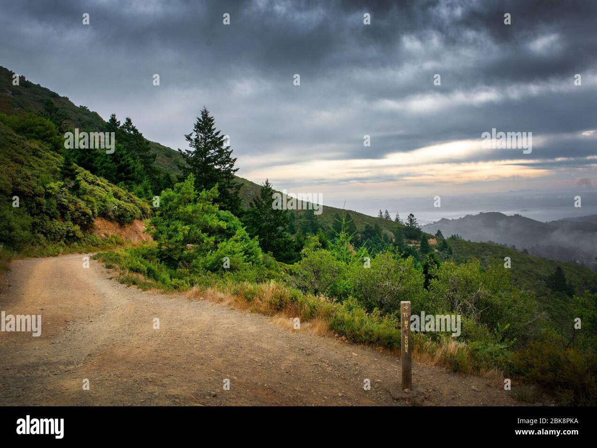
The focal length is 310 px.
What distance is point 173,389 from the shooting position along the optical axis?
525 cm

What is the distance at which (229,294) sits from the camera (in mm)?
12239

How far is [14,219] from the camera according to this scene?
18.8m

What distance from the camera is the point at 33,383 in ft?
17.1

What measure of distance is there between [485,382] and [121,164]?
4569 cm

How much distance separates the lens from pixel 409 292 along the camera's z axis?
15.0 m

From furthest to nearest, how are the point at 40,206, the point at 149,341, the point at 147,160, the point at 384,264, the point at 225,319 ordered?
1. the point at 147,160
2. the point at 40,206
3. the point at 384,264
4. the point at 225,319
5. the point at 149,341

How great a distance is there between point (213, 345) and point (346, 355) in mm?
3227

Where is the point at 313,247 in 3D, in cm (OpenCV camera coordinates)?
(84, 133, 1760)

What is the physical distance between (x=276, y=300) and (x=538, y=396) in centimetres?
719

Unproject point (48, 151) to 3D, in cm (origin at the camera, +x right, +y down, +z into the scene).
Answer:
(-2676, -778, 3340)

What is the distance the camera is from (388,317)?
36.0ft

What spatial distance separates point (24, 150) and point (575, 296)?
1979 inches

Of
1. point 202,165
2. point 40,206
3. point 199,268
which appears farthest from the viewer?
point 202,165

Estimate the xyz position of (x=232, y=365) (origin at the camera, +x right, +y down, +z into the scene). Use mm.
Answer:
(-1375, 2932, 6471)

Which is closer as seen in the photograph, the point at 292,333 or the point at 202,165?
the point at 292,333

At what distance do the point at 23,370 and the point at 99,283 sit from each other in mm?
8915

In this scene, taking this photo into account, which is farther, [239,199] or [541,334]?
[239,199]

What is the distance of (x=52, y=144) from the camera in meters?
37.8

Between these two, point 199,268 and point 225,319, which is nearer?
point 225,319

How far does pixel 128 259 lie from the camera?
18.0 m

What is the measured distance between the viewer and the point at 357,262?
18.1 m

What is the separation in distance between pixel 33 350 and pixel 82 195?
925 inches
